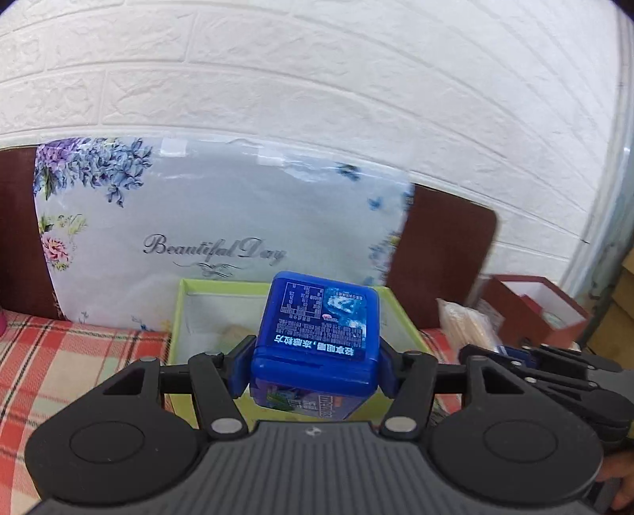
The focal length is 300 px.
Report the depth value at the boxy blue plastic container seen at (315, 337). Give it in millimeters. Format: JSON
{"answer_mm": 117}
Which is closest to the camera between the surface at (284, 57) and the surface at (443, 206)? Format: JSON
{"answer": "surface at (284, 57)"}
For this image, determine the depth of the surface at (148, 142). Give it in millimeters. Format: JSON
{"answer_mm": 259}
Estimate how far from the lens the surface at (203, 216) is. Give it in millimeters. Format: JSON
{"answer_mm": 310}
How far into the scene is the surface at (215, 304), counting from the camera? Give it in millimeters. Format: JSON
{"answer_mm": 356}
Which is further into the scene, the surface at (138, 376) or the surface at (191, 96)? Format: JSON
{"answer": "surface at (191, 96)"}
